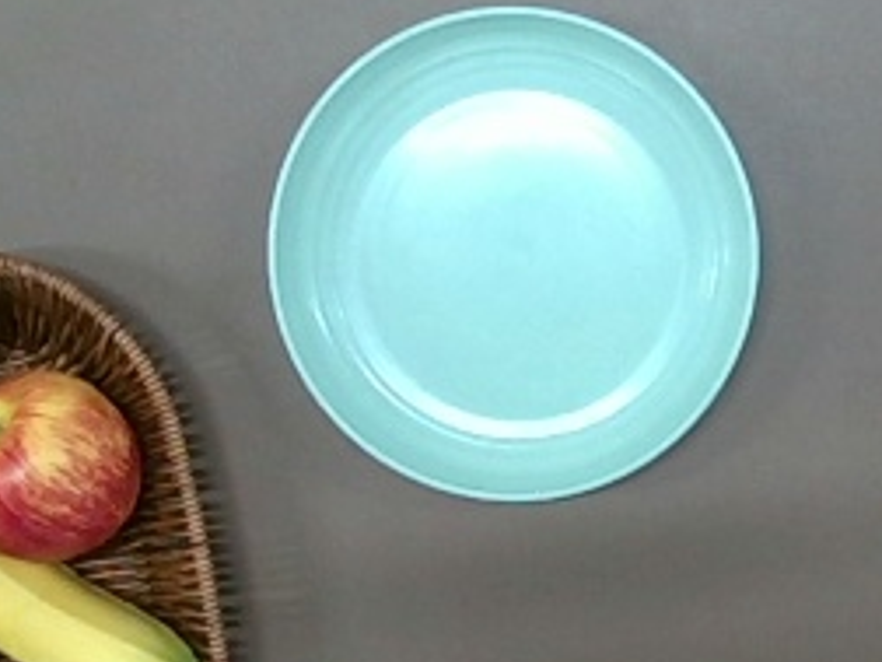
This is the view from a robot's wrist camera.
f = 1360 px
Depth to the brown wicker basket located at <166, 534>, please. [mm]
566 mm
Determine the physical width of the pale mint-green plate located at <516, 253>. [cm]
19.6 cm
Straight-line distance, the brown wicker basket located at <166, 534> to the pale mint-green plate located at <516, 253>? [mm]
187 mm
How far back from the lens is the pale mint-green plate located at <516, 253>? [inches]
22.2 in
